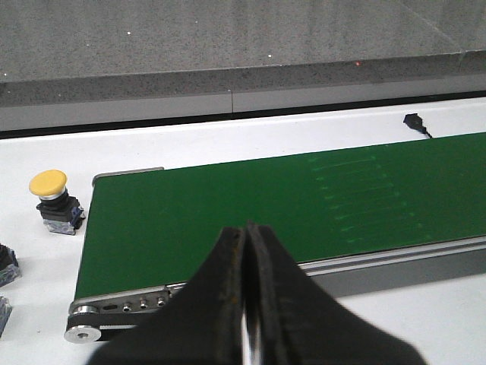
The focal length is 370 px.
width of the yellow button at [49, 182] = 4 cm
